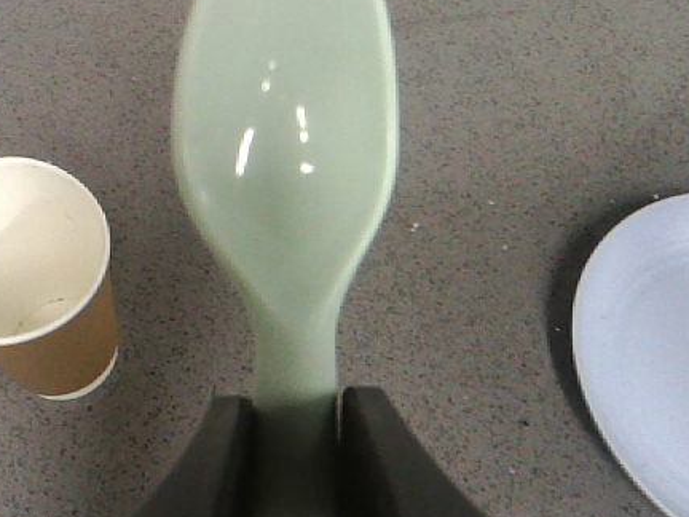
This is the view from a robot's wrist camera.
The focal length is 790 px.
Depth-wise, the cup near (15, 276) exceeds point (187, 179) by 295 mm.
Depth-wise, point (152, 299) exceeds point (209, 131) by 346 mm.
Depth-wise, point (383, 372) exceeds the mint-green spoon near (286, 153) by 341 mm.
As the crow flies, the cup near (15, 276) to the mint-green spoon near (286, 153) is 339 mm.
